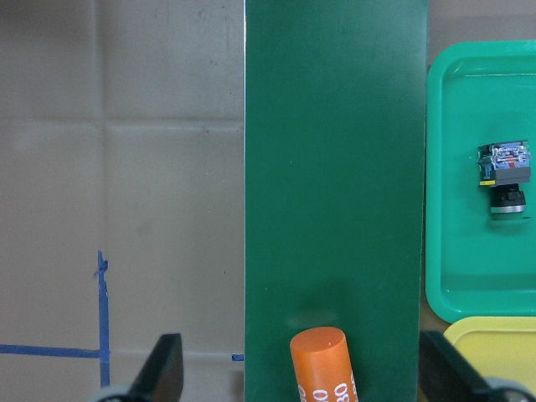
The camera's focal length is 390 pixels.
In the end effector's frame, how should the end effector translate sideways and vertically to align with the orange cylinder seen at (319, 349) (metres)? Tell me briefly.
It's 0.024 metres right and 0.064 metres down.
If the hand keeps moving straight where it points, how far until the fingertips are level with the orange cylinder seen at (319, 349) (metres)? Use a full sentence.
To be level with the orange cylinder seen at (319, 349), the gripper must still advance 0.124 metres.
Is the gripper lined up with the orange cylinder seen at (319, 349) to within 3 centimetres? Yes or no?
no
